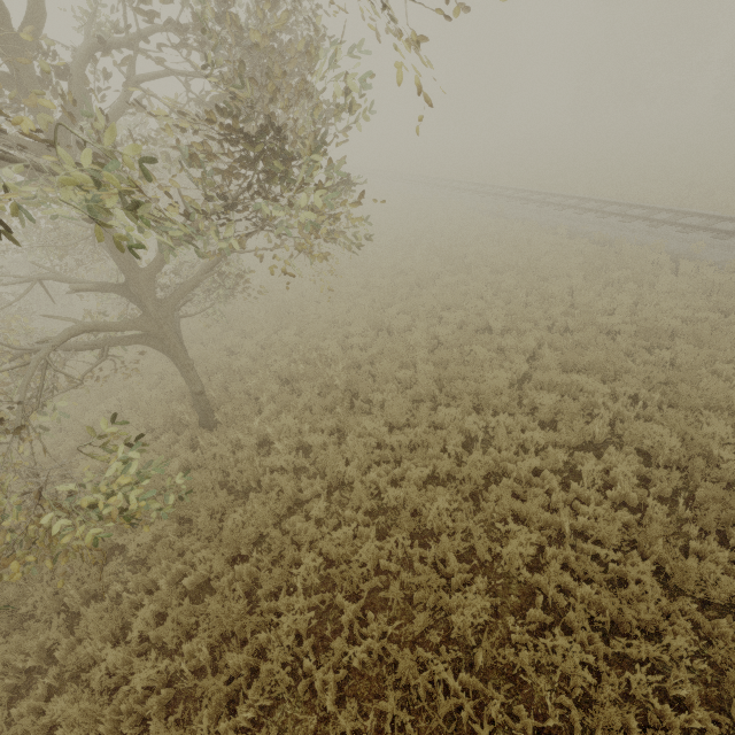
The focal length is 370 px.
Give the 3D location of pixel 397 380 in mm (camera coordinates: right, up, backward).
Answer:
(851, -369, -10273)

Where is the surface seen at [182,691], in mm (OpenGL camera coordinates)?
(-2683, -4693, -5316)

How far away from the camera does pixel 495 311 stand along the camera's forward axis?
1188 centimetres

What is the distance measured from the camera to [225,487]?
8.27 m

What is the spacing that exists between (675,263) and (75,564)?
19.6 metres

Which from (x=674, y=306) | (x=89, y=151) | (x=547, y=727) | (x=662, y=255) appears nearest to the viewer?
(x=89, y=151)

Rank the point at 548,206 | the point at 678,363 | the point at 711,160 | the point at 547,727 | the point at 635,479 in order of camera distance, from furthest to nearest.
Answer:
1. the point at 711,160
2. the point at 548,206
3. the point at 678,363
4. the point at 635,479
5. the point at 547,727

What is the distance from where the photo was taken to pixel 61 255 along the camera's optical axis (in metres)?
8.69

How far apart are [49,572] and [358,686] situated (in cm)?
643

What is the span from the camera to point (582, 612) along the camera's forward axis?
4977 mm

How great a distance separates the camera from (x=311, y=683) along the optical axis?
17.0 feet

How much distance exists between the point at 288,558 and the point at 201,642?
5.34 feet

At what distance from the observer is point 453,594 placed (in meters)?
5.84

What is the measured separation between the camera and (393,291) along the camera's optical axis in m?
14.7

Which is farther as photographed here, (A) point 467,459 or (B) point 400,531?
(A) point 467,459

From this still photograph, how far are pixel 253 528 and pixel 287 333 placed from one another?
24.3 feet

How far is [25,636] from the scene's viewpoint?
5.96 meters

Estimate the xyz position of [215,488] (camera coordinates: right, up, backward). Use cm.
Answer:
(-335, -267, -809)

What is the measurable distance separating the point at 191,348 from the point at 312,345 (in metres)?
4.78

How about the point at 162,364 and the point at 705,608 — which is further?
the point at 162,364

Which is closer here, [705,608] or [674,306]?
[705,608]
